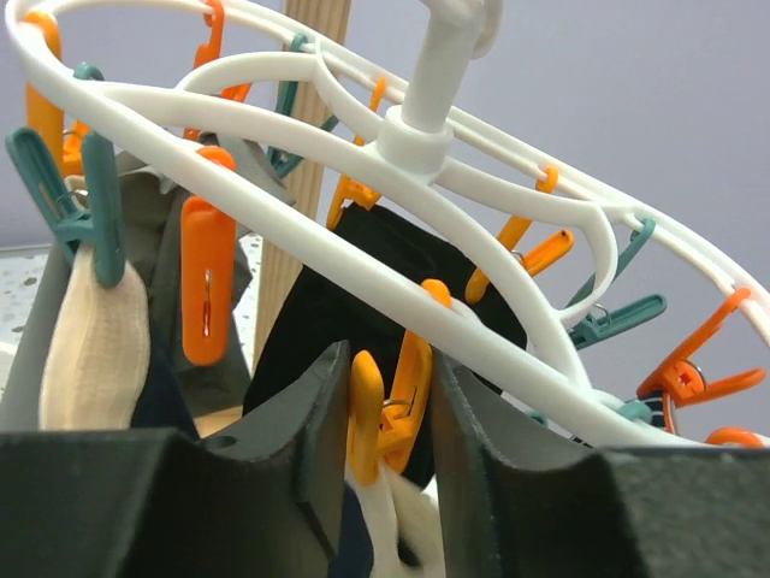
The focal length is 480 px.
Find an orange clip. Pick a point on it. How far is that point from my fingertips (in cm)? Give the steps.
Where the fingertips would meet: pixel (390, 353), depth ≈ 14.9 cm
Orange clip: pixel (207, 228), depth ≈ 14.0 cm
Forward = object depth − fingertip depth = 14.0 − 14.9 = -0.9 cm
Right of the fingertips ≈ -5.4 cm
Down from the fingertips ≈ -3.8 cm
Straight-line distance = √(forward² + right² + down²) = √((-0.9)² + (-5.4)² + (-3.8)²) = 6.7 cm
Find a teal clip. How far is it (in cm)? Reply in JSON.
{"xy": [98, 225], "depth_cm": 14.4}
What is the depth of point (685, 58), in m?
0.340
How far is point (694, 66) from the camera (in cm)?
33.6
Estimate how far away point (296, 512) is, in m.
0.060
